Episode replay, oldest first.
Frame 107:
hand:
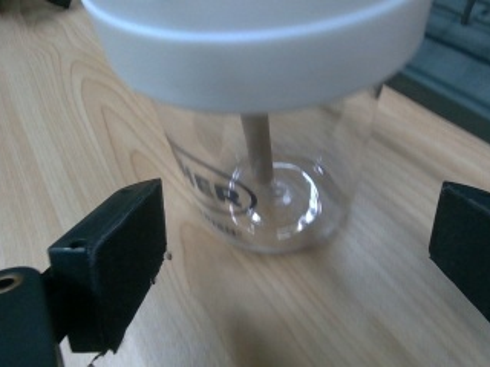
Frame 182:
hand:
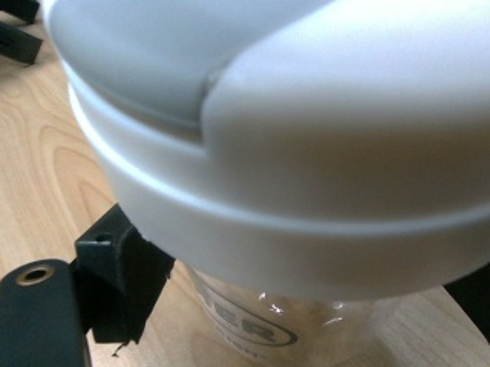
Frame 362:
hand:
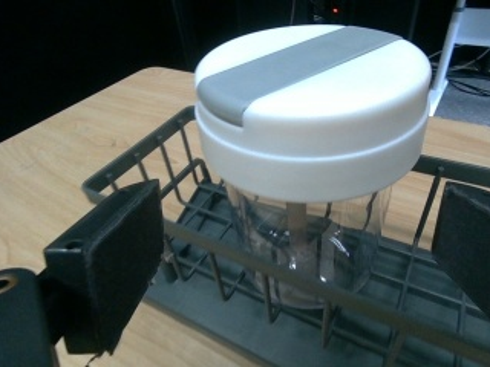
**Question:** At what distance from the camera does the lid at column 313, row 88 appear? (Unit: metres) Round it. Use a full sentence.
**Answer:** The picture puts the lid at column 313, row 88 at a depth of 0.09 m.

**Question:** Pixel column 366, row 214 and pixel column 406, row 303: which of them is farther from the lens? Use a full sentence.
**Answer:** Of the pair pixel column 366, row 214 and pixel column 406, row 303, the one farther out is pixel column 406, row 303.

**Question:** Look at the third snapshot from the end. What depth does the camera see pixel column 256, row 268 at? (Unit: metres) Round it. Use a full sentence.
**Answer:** Measured from the camera, pixel column 256, row 268 is 0.14 m away.

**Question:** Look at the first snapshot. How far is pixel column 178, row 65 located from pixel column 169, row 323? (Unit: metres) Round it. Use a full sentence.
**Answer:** Pixel column 178, row 65 and pixel column 169, row 323 sit about 0.10 m from each other.

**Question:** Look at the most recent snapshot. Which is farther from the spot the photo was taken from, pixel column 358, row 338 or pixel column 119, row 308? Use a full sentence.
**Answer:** Depth comparison of pixel column 358, row 338 and pixel column 119, row 308: the farther is pixel column 358, row 338.

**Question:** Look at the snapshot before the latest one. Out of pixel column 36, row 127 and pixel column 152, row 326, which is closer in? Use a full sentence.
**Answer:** Comparing how far pixel column 36, row 127 and pixel column 152, row 326 are from the camera, the nearer is pixel column 152, row 326.

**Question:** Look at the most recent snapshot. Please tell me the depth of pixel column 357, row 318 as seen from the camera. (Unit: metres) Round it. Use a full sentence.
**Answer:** Pixel column 357, row 318 sits 0.18 m from the camera.

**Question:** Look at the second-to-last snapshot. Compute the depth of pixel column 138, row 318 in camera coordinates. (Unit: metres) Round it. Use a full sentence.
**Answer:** Measured from the camera, pixel column 138, row 318 is 0.08 m away.

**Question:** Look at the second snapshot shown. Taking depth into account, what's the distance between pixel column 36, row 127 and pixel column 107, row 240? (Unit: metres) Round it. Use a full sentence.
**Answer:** The segment joining pixel column 36, row 127 and pixel column 107, row 240 has a length of 0.20 m.

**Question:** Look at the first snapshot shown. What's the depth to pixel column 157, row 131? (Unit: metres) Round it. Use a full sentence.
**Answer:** Relative to the camera, pixel column 157, row 131 sits at a depth of 0.20 m.

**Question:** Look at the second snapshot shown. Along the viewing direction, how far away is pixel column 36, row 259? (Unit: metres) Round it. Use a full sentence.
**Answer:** The camera sees pixel column 36, row 259 at a depth of 0.16 m.

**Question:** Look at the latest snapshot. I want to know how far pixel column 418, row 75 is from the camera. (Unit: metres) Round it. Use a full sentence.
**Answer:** Seen from the camera, pixel column 418, row 75 lies at a depth of 0.09 m.

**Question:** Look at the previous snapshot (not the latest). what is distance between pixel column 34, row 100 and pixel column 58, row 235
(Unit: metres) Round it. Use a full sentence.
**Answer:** As the crow flies, pixel column 34, row 100 to pixel column 58, row 235 is 0.14 m.

